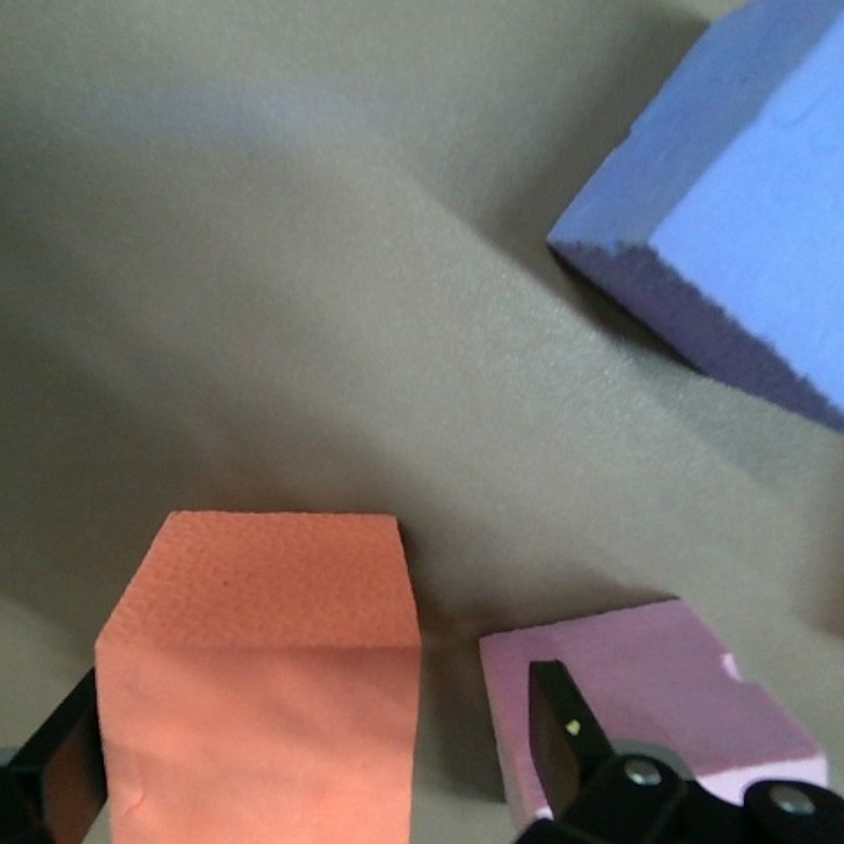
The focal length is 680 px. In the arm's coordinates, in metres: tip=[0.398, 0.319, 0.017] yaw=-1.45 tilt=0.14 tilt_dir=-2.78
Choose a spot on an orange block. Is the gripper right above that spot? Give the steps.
Orange block: pixel (259, 677)
Where the gripper would land: (330, 672)
Gap right in the image ≈ -0.011 m
Gap up in the image ≈ 0.026 m
Image right, in the arm's axes = (cos(yaw), sin(yaw)) = (cos(-1.45), sin(-1.45)) = (0.121, -0.993)
Image up, in the arm's axes = (-sin(yaw), cos(yaw)) = (0.993, 0.121)
Move = gap right · image right + gap up · image up = -0.011 · (0.121, -0.993) + 0.026 · (0.993, 0.121) = (0.024, 0.014) m
New position = tip + move = (0.398, 0.319) + (0.024, 0.014) = (0.422, 0.333) m
Length of the move = √(0.024² + 0.014²) = 0.028 m
Lined up (within 0.02 m)? 0.028 ≥ 0.02, so no
